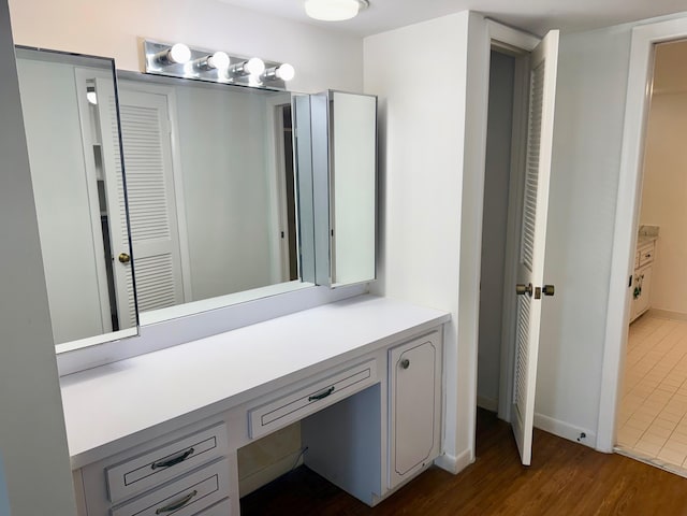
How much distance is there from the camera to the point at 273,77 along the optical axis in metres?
2.10

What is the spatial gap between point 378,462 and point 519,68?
2082 mm

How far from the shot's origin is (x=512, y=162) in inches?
107

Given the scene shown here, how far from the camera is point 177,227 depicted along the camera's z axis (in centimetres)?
195

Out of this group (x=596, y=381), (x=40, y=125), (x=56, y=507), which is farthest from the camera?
(x=596, y=381)

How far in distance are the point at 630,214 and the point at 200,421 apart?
212 centimetres

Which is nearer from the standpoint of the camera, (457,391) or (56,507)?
(56,507)

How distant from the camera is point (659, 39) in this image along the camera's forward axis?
87.0 inches

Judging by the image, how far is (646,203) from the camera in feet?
16.0

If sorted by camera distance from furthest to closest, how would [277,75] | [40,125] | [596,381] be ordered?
[596,381] → [277,75] → [40,125]

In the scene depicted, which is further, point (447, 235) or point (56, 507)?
point (447, 235)

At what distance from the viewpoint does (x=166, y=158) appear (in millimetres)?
1891

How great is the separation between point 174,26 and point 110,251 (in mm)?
837

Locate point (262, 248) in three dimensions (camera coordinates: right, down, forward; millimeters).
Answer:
(-364, -41, 2252)

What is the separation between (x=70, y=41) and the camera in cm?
157

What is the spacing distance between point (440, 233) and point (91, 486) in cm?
165

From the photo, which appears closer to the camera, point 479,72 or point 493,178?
point 479,72

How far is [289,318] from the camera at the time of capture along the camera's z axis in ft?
7.50

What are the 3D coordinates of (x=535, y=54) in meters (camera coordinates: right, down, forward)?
(0.92, -0.98, 2.42)

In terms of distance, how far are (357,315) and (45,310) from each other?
1.62 metres

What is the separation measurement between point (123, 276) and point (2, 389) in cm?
101

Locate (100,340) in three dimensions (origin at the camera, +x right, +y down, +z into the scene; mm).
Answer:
(-835, 282, 1720)

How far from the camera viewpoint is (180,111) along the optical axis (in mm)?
1912
